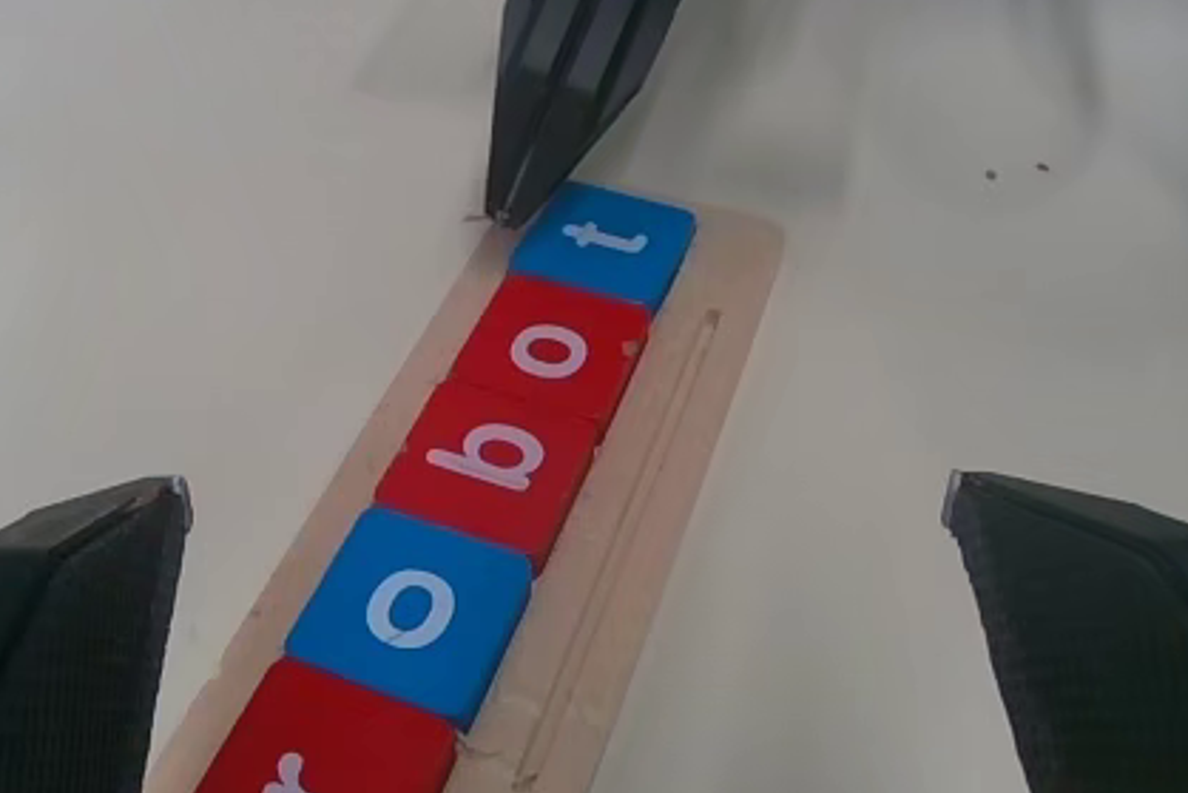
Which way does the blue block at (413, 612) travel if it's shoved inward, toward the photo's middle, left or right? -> right
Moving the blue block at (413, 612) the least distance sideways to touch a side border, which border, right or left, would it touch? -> left
